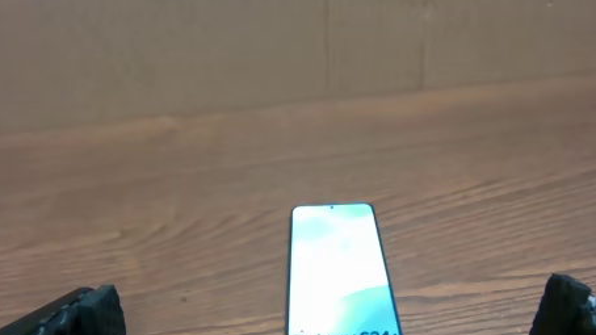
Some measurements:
Seen from the camera, of pixel <259, 305> and pixel <423, 58> the further one is pixel <423, 58>.
Weighing pixel <507, 272> against pixel <339, 37> for camera distance, the nearer is pixel <507, 272>.
Comparing pixel <448, 294> with pixel <444, 71>, the nearer to the camera is pixel <448, 294>.
The estimated depth of pixel <221, 143> from the camera is 52.9cm.
In the real scene, pixel <259, 305> and pixel <448, 294> are separated by 13.9cm, point to point.
distance from pixel <444, 71> to pixel <423, 58> is roughly 4.2cm
